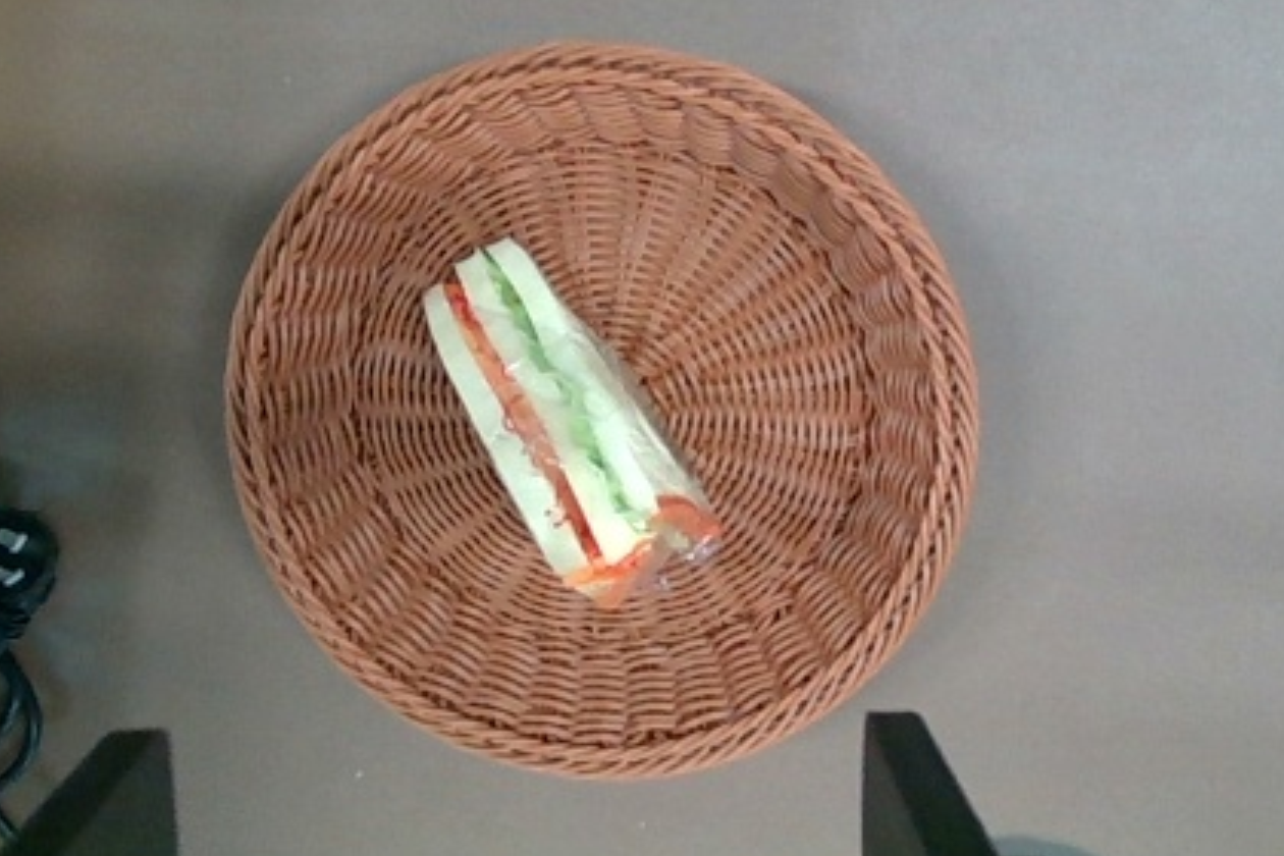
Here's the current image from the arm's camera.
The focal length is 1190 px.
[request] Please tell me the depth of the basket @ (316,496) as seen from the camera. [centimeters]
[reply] The camera is 49.3 centimeters from the basket @ (316,496).
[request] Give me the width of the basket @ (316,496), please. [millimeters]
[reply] Best guess: 292 millimeters.
